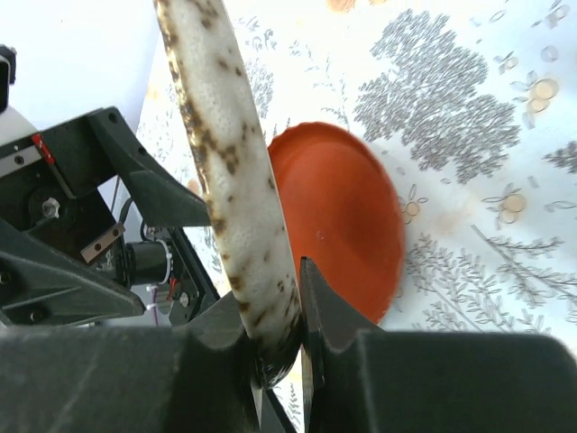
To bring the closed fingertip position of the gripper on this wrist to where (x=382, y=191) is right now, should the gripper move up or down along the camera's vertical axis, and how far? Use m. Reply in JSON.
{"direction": "up", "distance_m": 0.038}

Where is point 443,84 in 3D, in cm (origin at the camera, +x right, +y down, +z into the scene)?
(9.7, -8.6, 22.1)

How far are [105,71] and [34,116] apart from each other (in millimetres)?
138

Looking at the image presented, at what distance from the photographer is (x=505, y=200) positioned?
195 mm

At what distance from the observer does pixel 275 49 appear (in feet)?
1.136

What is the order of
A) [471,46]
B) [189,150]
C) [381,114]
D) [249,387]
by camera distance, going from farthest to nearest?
1. [189,150]
2. [381,114]
3. [471,46]
4. [249,387]

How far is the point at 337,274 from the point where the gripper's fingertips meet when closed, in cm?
12.5

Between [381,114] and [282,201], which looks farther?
[282,201]

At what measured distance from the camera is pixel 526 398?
31 mm

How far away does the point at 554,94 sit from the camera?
179mm

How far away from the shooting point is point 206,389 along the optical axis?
0.156 ft

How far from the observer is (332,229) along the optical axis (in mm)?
270

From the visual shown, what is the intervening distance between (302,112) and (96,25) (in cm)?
44.2

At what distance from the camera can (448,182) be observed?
8.64 inches

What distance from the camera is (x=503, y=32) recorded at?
196 millimetres

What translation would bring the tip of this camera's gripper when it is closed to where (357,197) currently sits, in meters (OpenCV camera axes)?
(0.050, -0.036, 0.101)

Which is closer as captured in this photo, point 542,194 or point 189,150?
point 542,194

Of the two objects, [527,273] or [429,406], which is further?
[527,273]

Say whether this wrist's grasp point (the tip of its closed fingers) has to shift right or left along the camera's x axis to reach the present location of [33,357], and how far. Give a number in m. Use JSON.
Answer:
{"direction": "left", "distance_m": 0.023}

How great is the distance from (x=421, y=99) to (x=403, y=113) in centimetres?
1.5

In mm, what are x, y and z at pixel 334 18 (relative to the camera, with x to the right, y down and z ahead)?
(38, -166, 289)

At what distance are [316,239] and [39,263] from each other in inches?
7.20

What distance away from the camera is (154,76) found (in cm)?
58.8

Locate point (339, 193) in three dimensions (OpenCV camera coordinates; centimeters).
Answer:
(3.8, -2.0, 26.4)

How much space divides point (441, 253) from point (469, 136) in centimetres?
7.3

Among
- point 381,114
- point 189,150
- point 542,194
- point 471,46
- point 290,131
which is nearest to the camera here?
point 542,194
